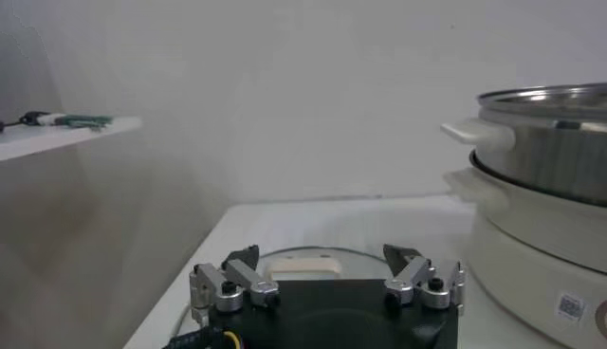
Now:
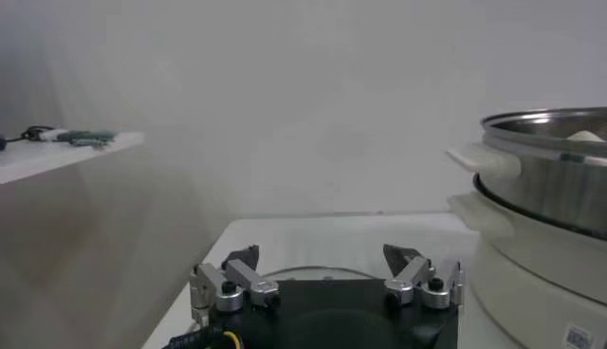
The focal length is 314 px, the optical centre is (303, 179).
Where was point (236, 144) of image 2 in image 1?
[234, 129]
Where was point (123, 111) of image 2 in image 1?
[120, 97]
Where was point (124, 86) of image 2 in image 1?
[121, 72]
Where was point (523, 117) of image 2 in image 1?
[519, 94]
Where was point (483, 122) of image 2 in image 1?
[478, 98]
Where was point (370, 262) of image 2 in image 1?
[367, 243]
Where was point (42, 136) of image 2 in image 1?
[39, 120]
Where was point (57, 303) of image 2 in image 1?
[59, 290]
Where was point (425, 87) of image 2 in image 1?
[423, 69]
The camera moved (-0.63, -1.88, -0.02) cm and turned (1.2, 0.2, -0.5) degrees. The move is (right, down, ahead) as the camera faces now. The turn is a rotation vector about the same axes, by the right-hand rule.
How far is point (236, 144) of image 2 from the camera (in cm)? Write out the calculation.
Same point in image 1: (234, 129)
Lens distortion: small
Corrected for the turn = (234, 129) rotated by (-1.2, -0.2, 0.5) degrees = (233, 135)
Parallax in y = 135 - 144 = -9 px, too small to triangulate
Estimated depth ≈ 65.9 cm
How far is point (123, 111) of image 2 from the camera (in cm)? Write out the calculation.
Same point in image 1: (120, 97)
Lens distortion: small
Corrected for the turn = (120, 97) rotated by (-1.2, -0.2, 0.5) degrees = (120, 102)
Parallax in y = 102 - 111 = -9 px, too small to triangulate
Estimated depth ≈ 65.9 cm
